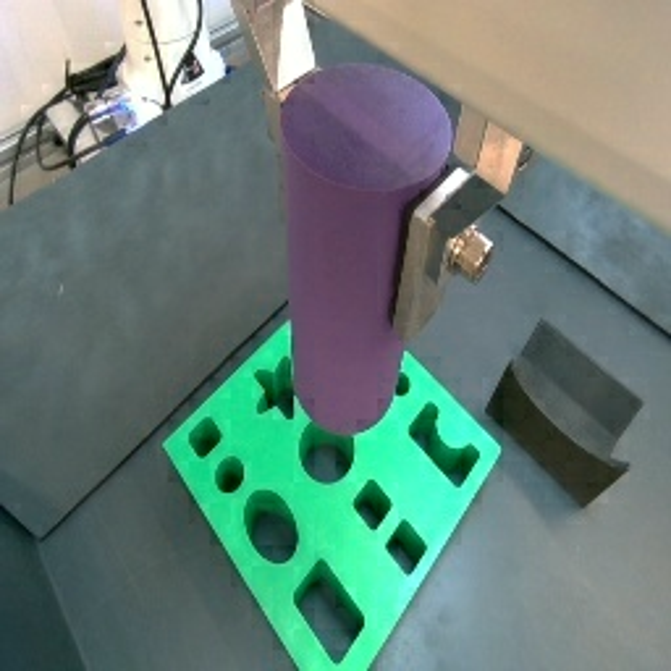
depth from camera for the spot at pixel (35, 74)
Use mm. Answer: It's roughly 659 millimeters from the lens.
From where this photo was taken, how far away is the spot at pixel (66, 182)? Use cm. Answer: Close to 37.7 centimeters.
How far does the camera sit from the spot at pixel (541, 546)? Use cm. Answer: Maybe 39.2 centimeters.
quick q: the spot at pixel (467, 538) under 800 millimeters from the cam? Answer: Yes.
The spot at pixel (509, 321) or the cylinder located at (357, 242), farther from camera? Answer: The spot at pixel (509, 321) is further.
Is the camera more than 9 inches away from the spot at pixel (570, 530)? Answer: Yes.
